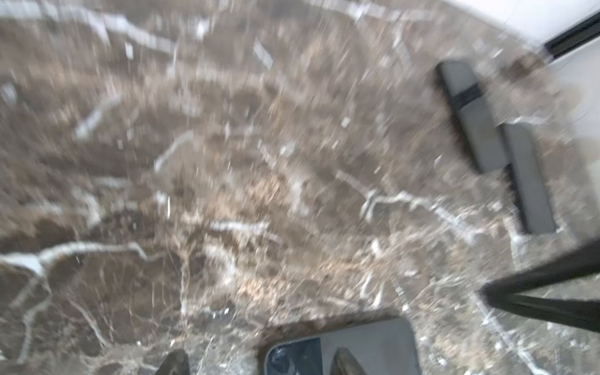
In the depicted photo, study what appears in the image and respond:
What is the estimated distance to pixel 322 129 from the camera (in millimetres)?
299

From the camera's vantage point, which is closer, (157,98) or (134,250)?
(134,250)

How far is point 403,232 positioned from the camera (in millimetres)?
319

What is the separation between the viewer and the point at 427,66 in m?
0.431

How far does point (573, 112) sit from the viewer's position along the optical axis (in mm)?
688

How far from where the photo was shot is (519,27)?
2.167 feet

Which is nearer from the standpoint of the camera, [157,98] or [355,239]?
[157,98]

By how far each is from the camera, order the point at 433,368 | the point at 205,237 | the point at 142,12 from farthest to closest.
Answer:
the point at 433,368 → the point at 142,12 → the point at 205,237

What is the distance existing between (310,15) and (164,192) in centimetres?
24.7

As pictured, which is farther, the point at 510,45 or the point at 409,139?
the point at 510,45

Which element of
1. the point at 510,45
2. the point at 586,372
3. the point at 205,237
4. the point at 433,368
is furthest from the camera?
the point at 510,45

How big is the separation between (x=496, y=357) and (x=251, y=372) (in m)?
0.279

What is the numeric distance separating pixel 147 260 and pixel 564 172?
64.7cm

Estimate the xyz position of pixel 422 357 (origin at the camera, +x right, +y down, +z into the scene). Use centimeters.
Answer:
(11.0, 14.7, 28.8)

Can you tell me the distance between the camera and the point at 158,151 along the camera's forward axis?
207 millimetres

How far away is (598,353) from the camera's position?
1.477ft

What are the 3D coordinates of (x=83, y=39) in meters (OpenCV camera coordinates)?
(-0.158, -0.101, 0.199)

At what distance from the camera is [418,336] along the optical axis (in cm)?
29.1

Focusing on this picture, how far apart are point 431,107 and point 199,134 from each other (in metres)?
0.308

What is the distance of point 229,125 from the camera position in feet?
0.805

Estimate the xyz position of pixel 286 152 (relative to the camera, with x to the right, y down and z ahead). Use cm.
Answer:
(-1.4, -2.9, 26.9)

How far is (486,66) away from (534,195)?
7.82 inches

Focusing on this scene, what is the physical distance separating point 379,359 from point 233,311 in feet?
0.448
